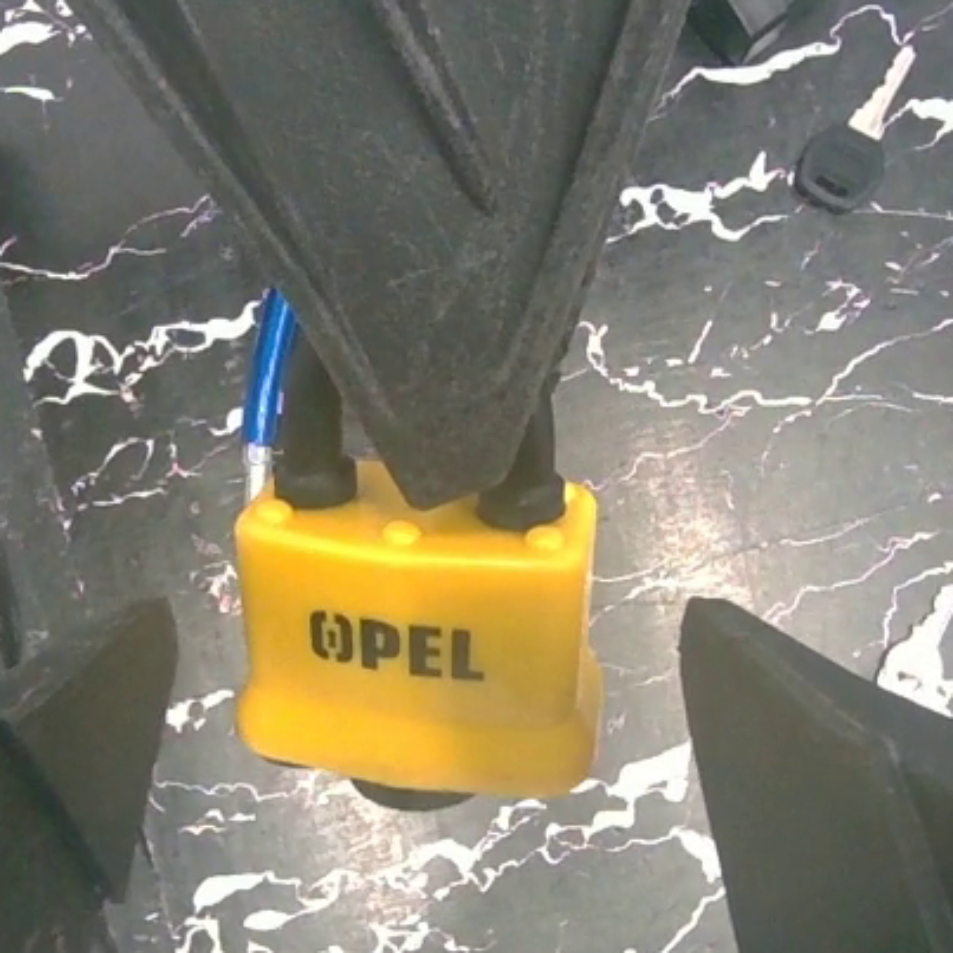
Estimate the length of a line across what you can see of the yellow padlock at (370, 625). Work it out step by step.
True size ≈ 4.3 cm
Endpoints: (245, 620), (587, 634)
Size in the image = √((587 − 245)² + (634 − 620)²) = 342 px
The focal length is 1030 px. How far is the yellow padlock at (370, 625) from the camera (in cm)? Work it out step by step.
Depth = focal length × true size / size in the image = 1030 × 4.3 / 342 = 13.0 cm
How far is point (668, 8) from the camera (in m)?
0.088
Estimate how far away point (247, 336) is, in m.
0.371
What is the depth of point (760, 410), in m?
0.352
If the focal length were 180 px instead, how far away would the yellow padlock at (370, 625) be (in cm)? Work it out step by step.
Depth = focal length × true size / size in the image = 180 × 4.3 / 342 = 2.3 cm
